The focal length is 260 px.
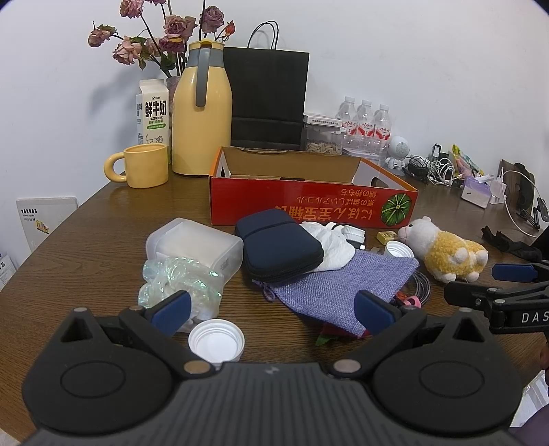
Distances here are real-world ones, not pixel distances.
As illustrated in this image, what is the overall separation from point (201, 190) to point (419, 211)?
457 mm

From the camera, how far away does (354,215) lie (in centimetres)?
37.3

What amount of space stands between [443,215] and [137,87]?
0.927m

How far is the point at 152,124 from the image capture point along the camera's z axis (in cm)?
55.0

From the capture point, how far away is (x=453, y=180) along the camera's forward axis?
77.5cm

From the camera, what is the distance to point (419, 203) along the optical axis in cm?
54.1

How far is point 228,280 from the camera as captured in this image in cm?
25.5

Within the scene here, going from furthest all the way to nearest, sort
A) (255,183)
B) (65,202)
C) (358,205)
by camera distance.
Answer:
(65,202)
(358,205)
(255,183)

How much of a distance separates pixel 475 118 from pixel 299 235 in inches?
42.89

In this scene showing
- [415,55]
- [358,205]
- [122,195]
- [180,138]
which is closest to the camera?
[358,205]

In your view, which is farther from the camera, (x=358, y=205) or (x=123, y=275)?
(x=358, y=205)

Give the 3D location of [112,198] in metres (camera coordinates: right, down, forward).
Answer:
(-0.302, -0.057, 0.413)

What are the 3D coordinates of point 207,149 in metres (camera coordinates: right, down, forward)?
(-0.140, -0.171, 0.521)

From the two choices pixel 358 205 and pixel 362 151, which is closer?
pixel 358 205

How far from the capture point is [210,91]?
466 mm

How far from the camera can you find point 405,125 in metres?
0.777

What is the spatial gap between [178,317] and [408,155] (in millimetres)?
953

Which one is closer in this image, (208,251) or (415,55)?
(208,251)

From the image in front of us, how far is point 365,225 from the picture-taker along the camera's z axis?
38.5 cm

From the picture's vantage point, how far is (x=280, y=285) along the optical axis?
245mm

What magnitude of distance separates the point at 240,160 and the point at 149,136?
25.6 cm

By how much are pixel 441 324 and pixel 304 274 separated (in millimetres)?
176

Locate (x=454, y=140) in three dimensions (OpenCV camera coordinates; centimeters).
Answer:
(74.1, -36.1, 80.7)
